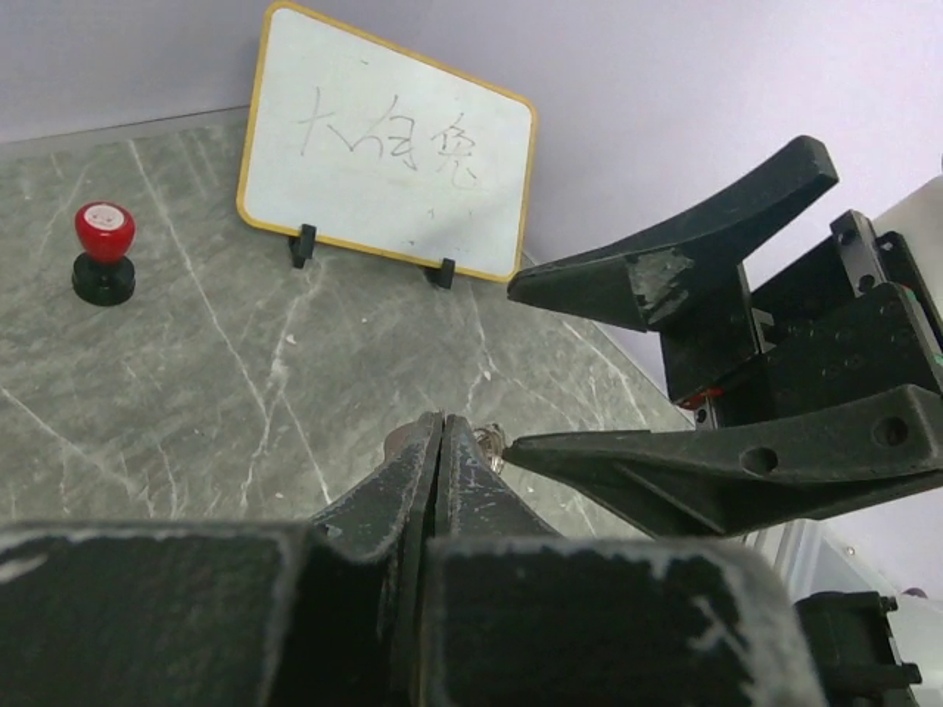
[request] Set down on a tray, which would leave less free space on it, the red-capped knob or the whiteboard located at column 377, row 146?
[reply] The whiteboard.
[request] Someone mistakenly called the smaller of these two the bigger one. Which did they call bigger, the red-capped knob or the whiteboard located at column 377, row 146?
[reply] The red-capped knob.
